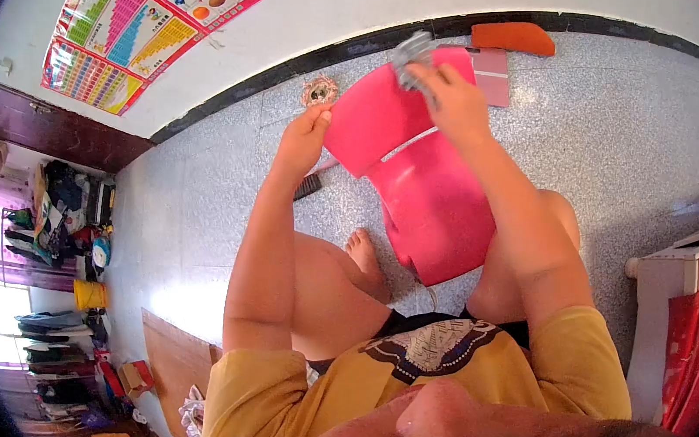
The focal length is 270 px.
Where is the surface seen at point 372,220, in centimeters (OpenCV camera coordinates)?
(7.3, 0.5, 84.2)

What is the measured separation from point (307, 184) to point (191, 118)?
32.90 inches

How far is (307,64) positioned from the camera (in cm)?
92.3

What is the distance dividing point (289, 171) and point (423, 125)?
287 mm

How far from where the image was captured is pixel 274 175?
1.150 ft

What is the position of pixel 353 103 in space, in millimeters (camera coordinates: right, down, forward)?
(6, -178, 387)

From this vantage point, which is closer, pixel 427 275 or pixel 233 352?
pixel 233 352

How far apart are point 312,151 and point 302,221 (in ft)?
1.920

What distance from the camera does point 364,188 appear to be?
86.1cm

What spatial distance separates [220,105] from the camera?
111.9cm

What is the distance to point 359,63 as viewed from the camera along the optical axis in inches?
35.85

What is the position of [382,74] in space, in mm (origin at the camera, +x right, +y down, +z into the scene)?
(51, -223, 372)

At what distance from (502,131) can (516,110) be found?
99 millimetres

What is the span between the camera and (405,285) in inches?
30.80

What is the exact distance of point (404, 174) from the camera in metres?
0.570

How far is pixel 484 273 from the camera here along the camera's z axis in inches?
17.61

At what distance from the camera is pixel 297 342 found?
0.407 m

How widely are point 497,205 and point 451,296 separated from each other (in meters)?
0.470

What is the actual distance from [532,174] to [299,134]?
69.1 centimetres
